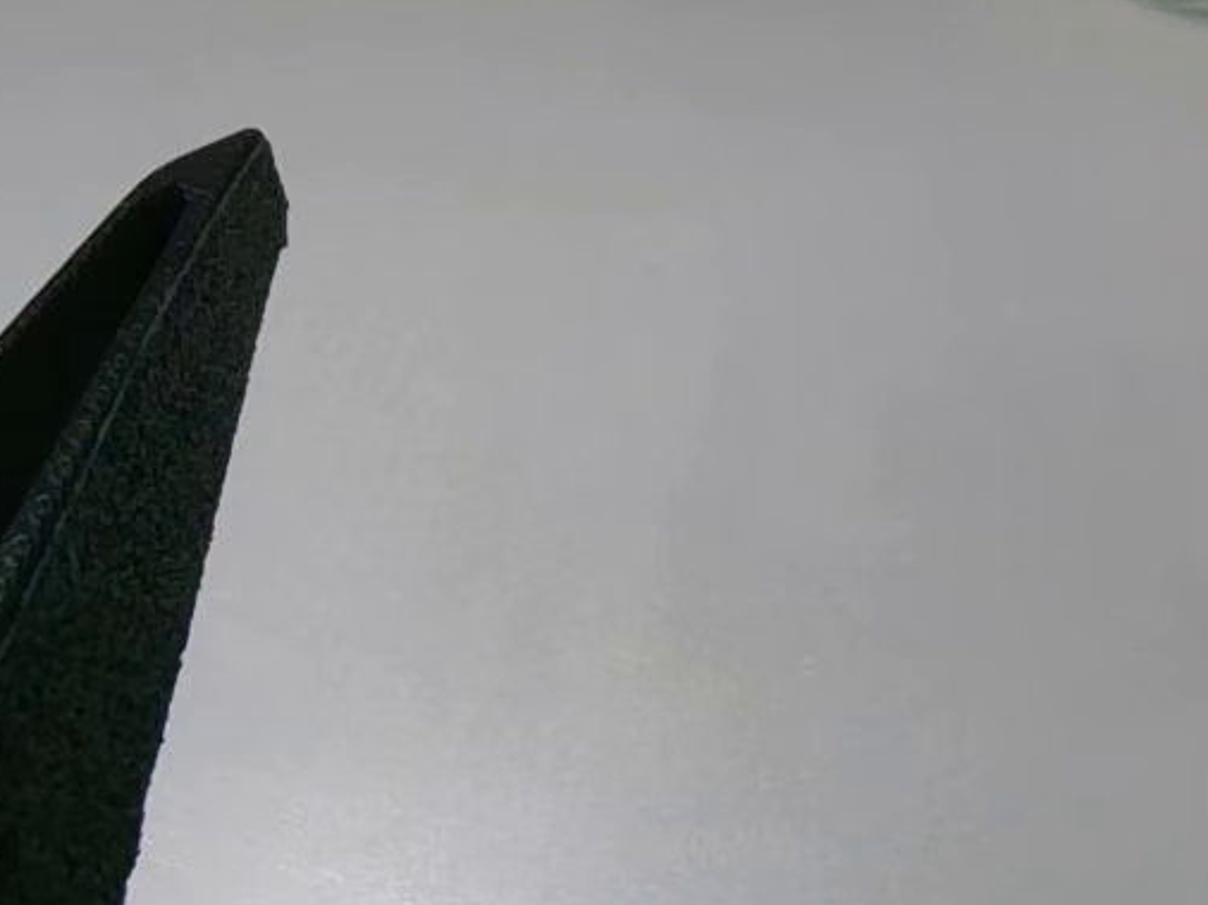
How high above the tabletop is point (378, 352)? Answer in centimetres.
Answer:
about 0.0 centimetres
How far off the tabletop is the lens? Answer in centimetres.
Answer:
about 27.6 centimetres
